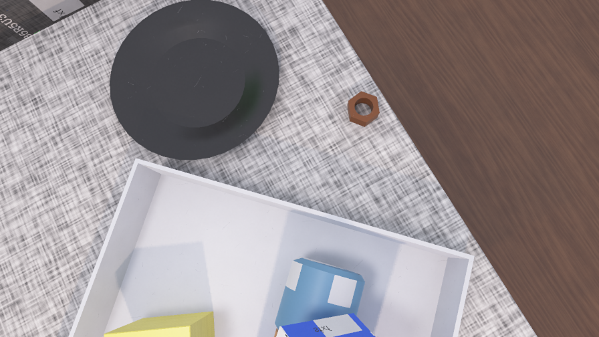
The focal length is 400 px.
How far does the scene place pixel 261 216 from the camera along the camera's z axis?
0.522 m

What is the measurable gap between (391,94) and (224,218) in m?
0.810

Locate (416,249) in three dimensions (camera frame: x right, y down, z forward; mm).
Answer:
(149, 103, 505)

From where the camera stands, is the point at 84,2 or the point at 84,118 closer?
the point at 84,118

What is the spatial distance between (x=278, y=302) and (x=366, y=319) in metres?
0.111

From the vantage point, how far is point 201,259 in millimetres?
515

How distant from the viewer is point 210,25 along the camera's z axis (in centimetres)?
57.2

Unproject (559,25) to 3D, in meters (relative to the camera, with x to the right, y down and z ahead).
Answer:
(0.786, -0.434, 1.204)

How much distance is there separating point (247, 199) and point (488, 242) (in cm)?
82.7

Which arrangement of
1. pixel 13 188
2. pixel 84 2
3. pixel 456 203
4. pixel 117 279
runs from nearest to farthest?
1. pixel 117 279
2. pixel 13 188
3. pixel 84 2
4. pixel 456 203

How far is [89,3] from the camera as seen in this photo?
2.220ft

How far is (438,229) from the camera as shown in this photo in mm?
512

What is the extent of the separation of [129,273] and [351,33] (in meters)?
0.978

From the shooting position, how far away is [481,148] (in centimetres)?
114.1

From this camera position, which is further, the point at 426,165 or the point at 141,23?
the point at 141,23

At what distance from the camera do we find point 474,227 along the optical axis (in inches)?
43.24

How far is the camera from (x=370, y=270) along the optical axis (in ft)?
1.650
